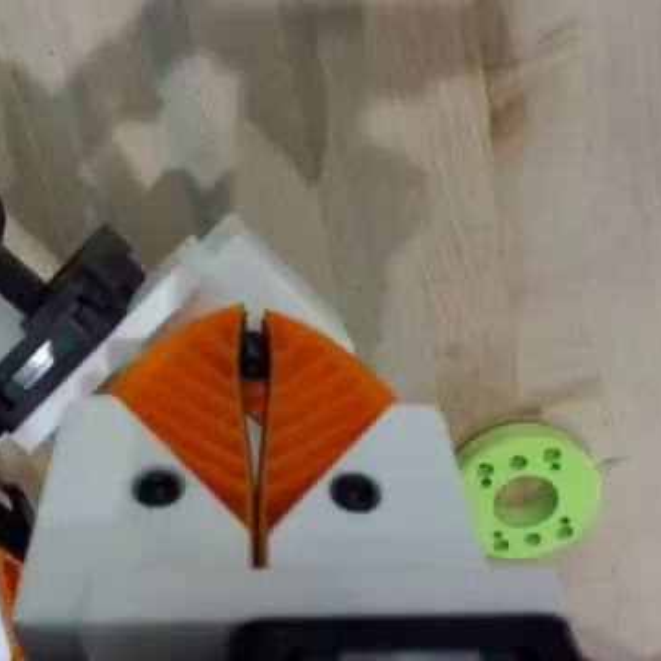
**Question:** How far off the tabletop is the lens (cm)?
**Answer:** roughly 35.9 cm

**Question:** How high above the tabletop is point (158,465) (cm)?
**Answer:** roughly 27.5 cm

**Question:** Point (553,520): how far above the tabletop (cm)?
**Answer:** roughly 2.0 cm

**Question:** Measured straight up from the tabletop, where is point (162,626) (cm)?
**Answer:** roughly 30.1 cm

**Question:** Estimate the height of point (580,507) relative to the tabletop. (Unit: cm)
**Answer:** roughly 2.0 cm

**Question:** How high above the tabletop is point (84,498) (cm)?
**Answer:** roughly 28.1 cm

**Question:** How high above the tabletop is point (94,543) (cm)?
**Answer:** roughly 28.9 cm

